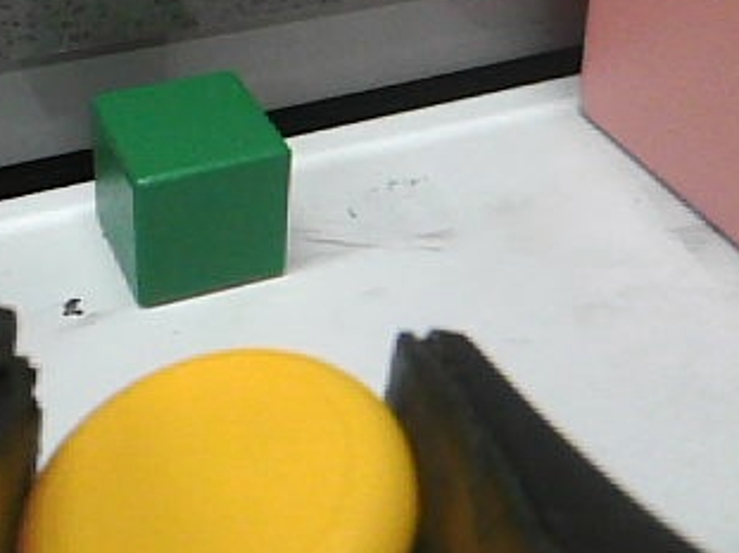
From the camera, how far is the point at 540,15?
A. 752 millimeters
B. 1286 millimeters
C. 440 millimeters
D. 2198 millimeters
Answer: C
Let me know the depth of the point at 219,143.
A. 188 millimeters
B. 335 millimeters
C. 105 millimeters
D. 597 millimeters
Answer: B
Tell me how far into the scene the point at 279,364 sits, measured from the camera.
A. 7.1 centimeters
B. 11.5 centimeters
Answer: B
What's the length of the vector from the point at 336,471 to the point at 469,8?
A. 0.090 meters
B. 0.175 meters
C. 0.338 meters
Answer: C
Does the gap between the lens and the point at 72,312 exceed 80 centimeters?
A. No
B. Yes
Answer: A
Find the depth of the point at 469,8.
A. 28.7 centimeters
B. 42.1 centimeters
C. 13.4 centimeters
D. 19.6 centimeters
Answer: B
